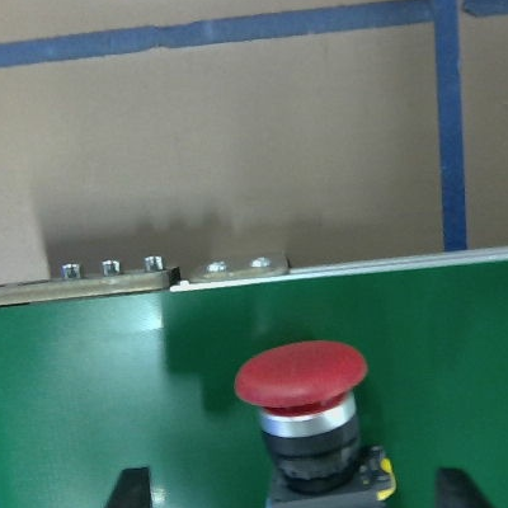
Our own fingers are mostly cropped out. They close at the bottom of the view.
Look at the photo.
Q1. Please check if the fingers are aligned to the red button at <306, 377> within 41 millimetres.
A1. yes

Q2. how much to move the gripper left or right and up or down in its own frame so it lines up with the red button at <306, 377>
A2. right 3 millimetres, up 26 millimetres

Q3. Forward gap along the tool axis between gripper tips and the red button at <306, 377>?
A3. 18 millimetres

